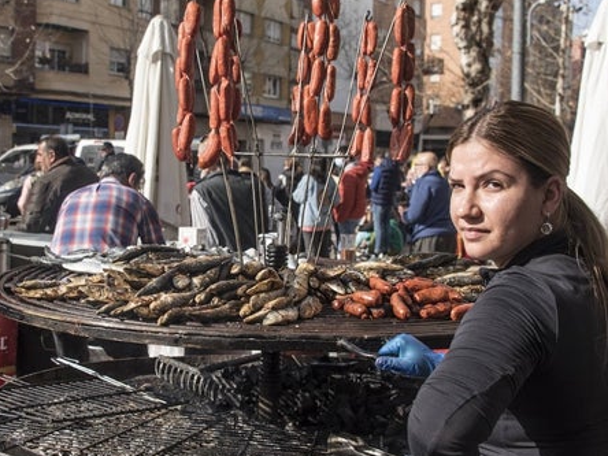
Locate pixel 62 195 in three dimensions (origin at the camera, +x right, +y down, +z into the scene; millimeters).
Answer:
(-2478, -337, 8206)

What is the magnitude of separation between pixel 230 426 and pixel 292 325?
734 mm

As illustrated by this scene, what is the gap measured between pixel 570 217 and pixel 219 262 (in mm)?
1928

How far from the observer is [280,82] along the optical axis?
46.9m

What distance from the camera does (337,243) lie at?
43.0 feet

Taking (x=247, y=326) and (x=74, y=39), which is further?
(x=74, y=39)

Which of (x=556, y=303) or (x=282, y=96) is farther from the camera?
(x=282, y=96)

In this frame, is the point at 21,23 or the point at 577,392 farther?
the point at 21,23

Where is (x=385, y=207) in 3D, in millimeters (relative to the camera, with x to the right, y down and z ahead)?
(1271, -321, 12727)

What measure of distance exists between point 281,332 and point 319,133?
185 centimetres

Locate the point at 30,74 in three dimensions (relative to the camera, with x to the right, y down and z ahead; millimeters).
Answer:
(-11286, -6340, 33047)

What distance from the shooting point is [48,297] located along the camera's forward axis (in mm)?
3364

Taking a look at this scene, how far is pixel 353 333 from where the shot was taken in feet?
9.48

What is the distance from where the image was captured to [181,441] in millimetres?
3183

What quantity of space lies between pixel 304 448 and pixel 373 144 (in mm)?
2136

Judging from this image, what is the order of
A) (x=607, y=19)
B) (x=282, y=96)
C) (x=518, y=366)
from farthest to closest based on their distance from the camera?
(x=282, y=96) → (x=607, y=19) → (x=518, y=366)

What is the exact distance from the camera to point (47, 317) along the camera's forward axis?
298cm

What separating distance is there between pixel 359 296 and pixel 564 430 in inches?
60.6

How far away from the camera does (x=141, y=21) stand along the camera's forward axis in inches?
1486

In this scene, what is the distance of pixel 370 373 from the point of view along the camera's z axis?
14.4 ft

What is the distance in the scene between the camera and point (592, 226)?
1944mm

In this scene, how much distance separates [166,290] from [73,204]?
8.37 ft

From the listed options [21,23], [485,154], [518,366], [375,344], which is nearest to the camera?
[518,366]
